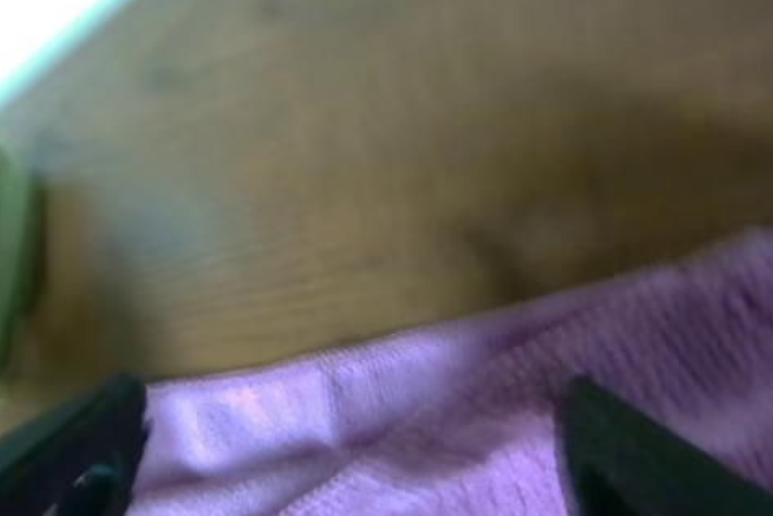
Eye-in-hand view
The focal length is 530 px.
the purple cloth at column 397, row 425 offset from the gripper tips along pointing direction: 5 centimeters.
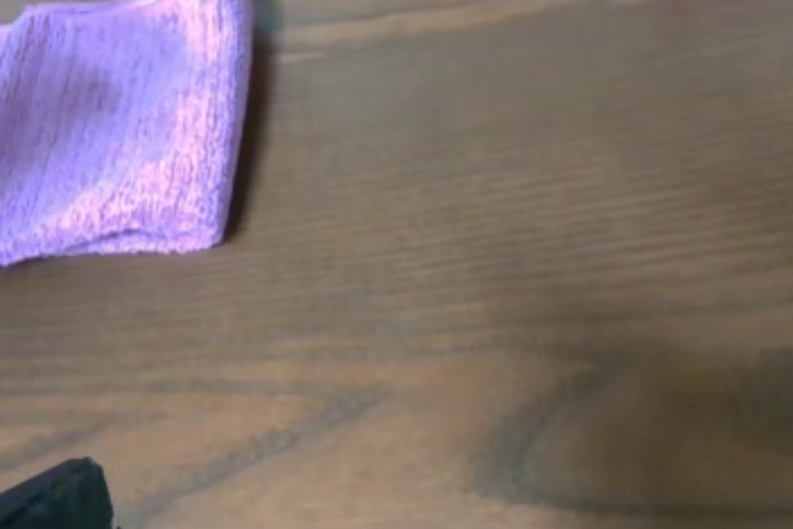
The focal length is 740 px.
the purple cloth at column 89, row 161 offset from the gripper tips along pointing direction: 25 centimeters.
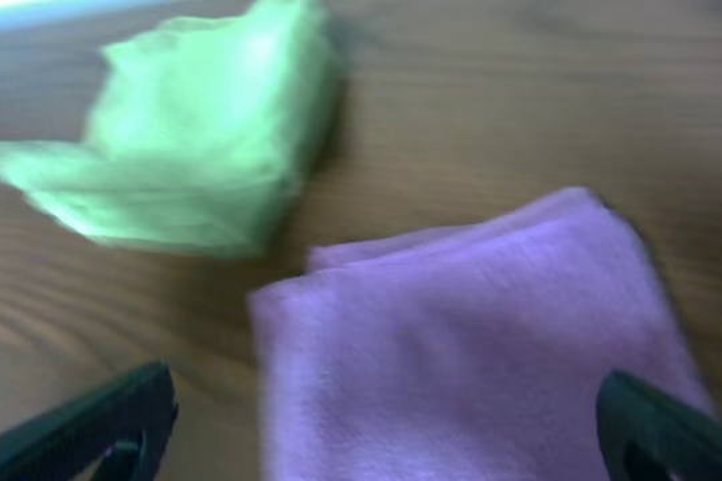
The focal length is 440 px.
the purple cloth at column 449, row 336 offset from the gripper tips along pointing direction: 8 centimeters.
